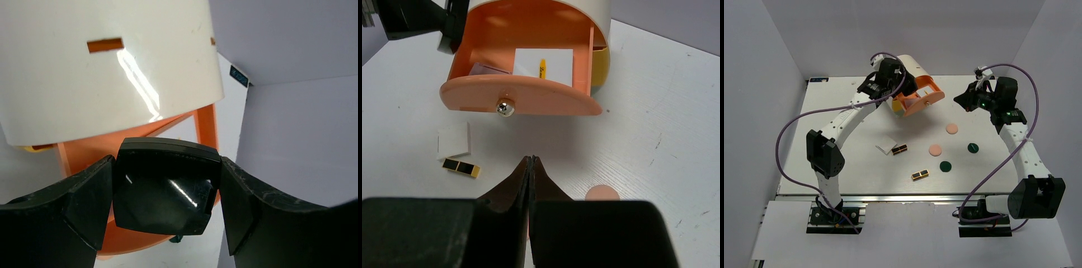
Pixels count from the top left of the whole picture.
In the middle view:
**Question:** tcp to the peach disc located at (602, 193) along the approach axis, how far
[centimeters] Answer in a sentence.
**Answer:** Counting only the direction the gripper points, the peach disc located at (602, 193) is ahead of the jaw tips by 8.4 centimeters.

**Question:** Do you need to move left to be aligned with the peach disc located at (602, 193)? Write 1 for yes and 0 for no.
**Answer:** 0

